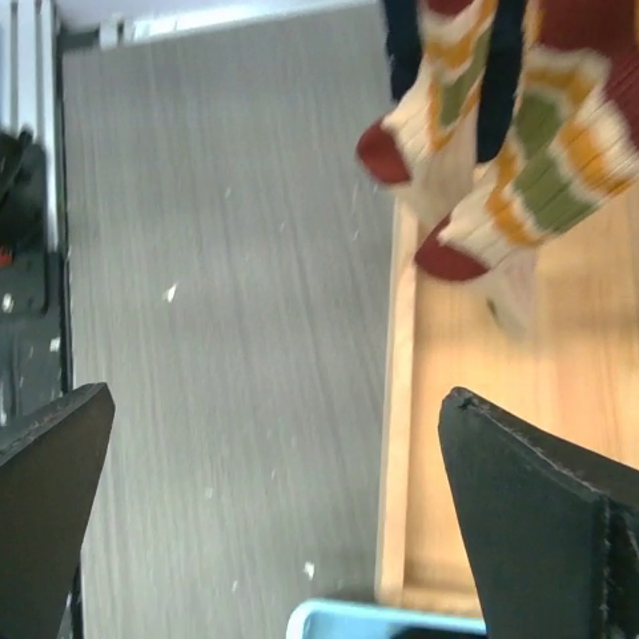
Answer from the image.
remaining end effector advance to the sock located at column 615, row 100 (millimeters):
94
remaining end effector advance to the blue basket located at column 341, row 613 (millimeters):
19
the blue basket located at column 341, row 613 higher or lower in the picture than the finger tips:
lower
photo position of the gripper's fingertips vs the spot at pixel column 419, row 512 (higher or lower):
higher
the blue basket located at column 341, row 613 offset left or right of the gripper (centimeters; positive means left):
-4
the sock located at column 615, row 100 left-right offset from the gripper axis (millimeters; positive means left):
-112
